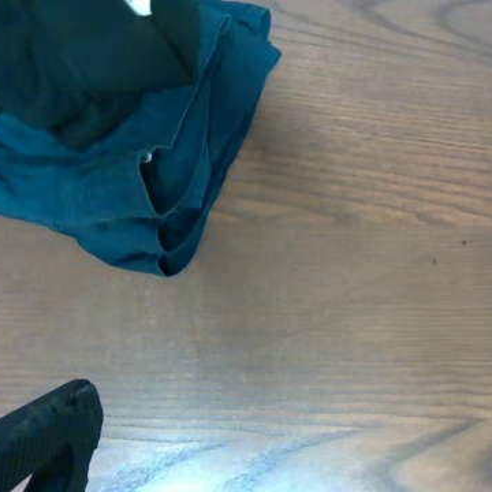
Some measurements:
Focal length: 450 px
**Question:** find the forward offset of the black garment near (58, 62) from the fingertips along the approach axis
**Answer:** 23.7cm

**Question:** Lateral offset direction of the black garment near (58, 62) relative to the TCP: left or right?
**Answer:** left

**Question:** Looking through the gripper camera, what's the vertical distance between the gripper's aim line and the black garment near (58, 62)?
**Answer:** up by 5.4cm

